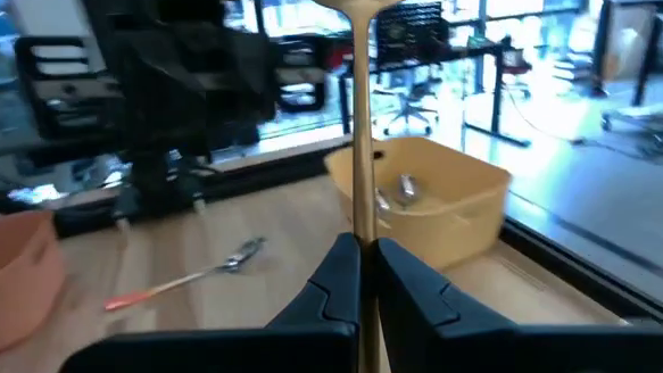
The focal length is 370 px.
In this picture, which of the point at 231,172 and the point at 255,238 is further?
the point at 231,172

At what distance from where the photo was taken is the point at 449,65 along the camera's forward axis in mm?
3413

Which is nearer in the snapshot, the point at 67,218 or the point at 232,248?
the point at 232,248

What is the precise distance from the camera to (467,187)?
430 mm

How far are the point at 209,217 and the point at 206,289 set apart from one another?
6.54 inches

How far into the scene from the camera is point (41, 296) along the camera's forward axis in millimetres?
359

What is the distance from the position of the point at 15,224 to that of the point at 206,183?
24.7cm

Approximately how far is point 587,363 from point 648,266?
6.495 ft

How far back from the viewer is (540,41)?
3.833 meters

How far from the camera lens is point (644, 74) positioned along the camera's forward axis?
303.9 cm

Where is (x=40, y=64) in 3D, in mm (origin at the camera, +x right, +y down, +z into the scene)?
(-159, -67, 204)

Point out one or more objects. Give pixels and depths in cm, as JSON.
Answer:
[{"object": "gold spoon", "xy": [362, 154], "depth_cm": 10.5}]

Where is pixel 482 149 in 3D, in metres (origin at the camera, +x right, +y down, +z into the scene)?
(1.186, -0.289, 2.859)

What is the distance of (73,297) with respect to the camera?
0.398 m

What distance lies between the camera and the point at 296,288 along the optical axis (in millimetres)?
373

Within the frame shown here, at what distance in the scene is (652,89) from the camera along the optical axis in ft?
10.504

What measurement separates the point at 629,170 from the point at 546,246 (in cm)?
253.3

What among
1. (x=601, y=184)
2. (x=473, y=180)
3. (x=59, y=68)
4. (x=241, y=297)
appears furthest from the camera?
(x=601, y=184)
